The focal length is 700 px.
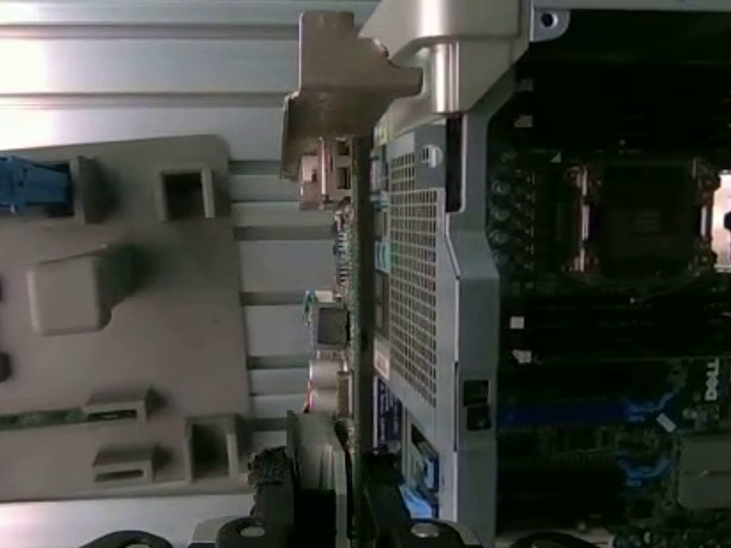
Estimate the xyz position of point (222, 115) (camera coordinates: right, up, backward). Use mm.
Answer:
(-86, 94, -410)

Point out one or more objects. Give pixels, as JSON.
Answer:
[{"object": "gpu", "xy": [347, 306]}]

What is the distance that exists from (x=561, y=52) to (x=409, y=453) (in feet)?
0.815

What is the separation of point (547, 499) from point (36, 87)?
0.399 meters

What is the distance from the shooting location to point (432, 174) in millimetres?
279

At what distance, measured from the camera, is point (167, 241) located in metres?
0.405

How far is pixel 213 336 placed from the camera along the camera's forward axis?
1.360ft

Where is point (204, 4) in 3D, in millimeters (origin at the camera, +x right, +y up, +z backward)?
(-95, 159, -402)

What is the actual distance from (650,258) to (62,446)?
1.225 feet

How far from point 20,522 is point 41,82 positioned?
0.269m

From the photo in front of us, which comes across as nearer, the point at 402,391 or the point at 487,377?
the point at 487,377

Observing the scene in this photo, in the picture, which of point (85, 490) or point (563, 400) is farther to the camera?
point (563, 400)

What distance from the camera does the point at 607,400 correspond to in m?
0.445

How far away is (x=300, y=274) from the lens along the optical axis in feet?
1.399

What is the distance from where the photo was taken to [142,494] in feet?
1.378

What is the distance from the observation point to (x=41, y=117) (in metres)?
0.391

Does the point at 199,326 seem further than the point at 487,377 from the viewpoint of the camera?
Yes

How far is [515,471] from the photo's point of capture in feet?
1.452
